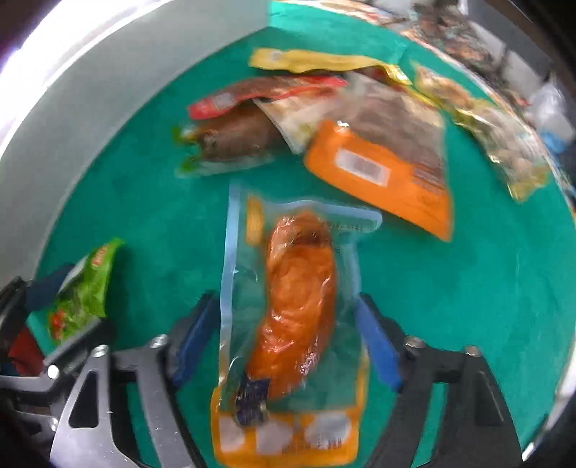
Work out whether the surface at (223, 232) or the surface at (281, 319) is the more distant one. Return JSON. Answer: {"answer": "surface at (223, 232)"}
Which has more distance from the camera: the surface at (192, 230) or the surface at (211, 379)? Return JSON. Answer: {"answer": "surface at (192, 230)"}
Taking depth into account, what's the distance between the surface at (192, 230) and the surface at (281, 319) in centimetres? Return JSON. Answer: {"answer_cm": 6.6}
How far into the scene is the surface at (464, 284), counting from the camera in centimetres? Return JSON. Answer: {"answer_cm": 10.8}
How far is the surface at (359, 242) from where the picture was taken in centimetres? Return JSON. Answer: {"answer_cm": 11.4}
